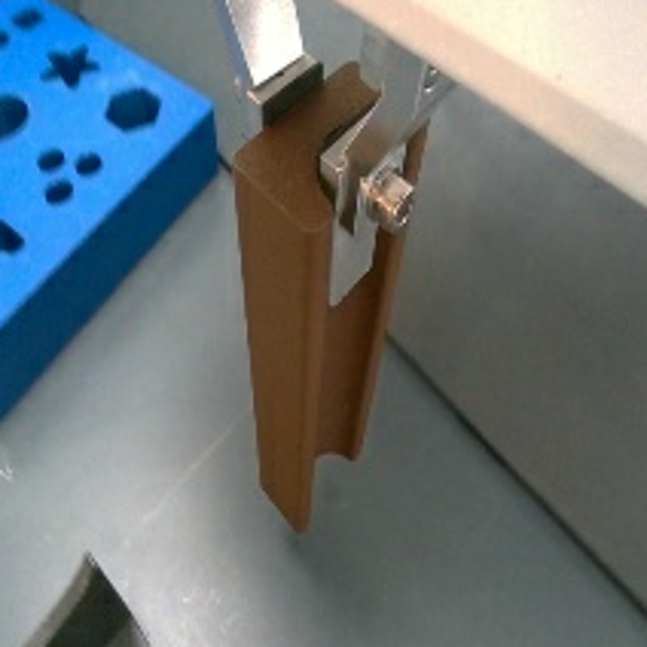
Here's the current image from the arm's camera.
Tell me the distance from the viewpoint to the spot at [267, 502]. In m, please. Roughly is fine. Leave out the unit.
0.28
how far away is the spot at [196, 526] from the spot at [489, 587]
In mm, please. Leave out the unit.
170
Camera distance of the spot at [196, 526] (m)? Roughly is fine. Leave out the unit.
0.27
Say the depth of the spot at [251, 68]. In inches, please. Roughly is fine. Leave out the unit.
5
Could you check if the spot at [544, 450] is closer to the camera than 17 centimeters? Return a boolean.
false
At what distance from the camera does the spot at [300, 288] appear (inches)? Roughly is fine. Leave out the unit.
5
